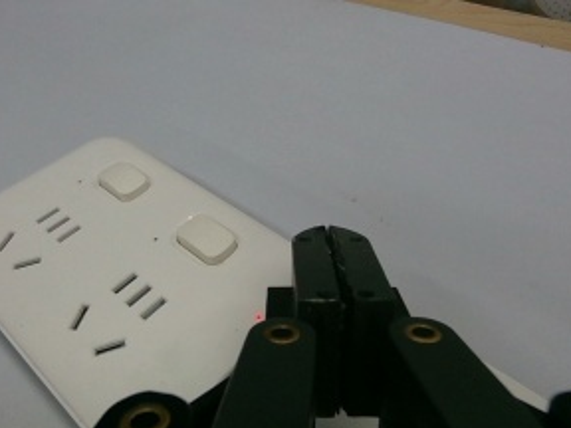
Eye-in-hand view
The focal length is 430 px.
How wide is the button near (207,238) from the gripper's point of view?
1.2 centimetres

